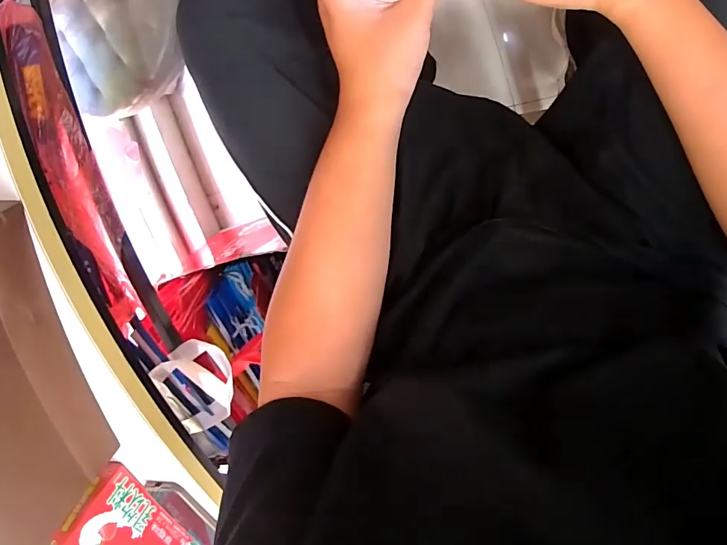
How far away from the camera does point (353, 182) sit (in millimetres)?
324

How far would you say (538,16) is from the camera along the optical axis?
0.728 metres

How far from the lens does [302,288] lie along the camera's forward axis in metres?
0.347

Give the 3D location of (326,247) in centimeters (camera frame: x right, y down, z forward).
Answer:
(-2.7, -1.8, 33.6)

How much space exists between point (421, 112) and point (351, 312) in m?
0.180

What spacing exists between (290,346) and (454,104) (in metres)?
0.253

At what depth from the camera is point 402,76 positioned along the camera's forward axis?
0.986 ft

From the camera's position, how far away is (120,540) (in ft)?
1.453

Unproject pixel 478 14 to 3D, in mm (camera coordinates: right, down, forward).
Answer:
(217, -510, 783)

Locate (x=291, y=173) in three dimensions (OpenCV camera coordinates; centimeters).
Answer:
(-6.0, -8.1, 37.1)

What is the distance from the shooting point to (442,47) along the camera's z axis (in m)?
0.822

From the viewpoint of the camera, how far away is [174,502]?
1.760 feet

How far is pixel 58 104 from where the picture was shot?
0.399 metres

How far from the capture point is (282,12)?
33.5 centimetres
